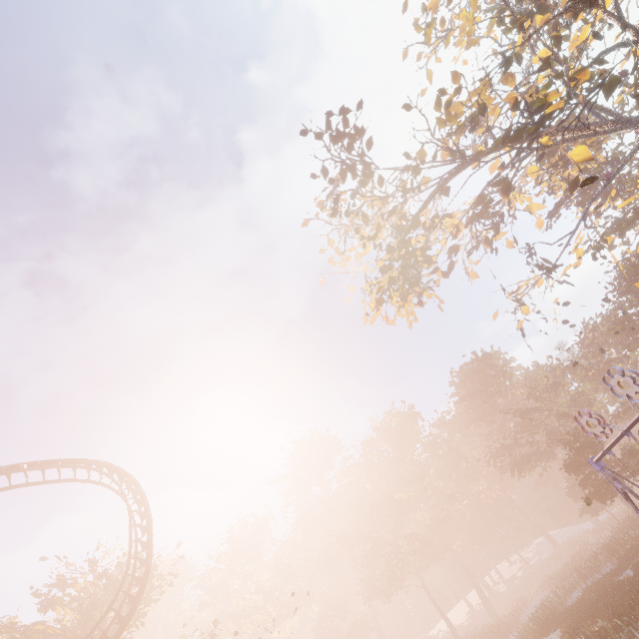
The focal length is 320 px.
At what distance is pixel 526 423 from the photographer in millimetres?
43219

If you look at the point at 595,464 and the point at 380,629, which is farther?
the point at 380,629

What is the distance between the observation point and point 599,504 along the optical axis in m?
45.9

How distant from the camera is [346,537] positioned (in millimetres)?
52375

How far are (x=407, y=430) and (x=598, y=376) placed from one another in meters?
34.1

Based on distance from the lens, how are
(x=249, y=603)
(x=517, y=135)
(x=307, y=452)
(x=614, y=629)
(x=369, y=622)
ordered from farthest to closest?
(x=307, y=452)
(x=369, y=622)
(x=249, y=603)
(x=614, y=629)
(x=517, y=135)

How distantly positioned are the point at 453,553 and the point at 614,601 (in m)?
45.0

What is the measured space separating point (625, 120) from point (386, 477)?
6164 cm

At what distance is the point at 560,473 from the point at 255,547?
57543 millimetres

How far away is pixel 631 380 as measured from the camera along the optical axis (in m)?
9.69

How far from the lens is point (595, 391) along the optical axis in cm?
4422

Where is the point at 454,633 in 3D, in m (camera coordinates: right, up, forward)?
(18.90, -43.86, 44.62)

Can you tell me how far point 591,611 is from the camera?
68.4 ft

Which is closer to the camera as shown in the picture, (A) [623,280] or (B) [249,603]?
(A) [623,280]

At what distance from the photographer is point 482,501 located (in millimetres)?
68812

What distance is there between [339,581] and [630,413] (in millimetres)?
64372

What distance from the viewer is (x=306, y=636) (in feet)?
214

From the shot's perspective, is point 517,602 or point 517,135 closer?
point 517,135

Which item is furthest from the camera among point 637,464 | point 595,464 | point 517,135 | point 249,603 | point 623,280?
point 249,603

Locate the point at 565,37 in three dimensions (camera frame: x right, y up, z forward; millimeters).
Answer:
(15635, 17918, 20297)

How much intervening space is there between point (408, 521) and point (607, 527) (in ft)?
108

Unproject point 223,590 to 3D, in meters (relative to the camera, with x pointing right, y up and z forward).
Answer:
(-16.24, -45.68, 53.84)

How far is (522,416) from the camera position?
4103 centimetres
